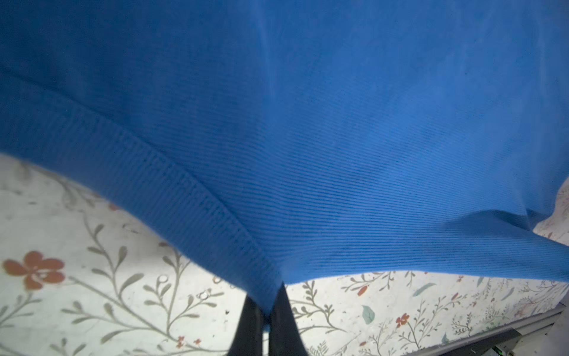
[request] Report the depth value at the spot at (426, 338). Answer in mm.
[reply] Looks like 229mm.
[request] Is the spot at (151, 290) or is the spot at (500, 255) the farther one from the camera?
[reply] The spot at (500, 255), it's more distant.
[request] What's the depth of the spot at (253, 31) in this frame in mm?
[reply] It's about 83mm away.
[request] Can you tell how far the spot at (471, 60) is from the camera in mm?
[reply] Approximately 120mm.
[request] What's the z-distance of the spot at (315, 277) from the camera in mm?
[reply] About 118mm from the camera.
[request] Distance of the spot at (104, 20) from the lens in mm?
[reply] Approximately 71mm.
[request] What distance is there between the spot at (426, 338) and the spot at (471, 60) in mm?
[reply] About 269mm, straight-line.
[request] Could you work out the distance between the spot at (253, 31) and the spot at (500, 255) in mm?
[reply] Around 244mm.
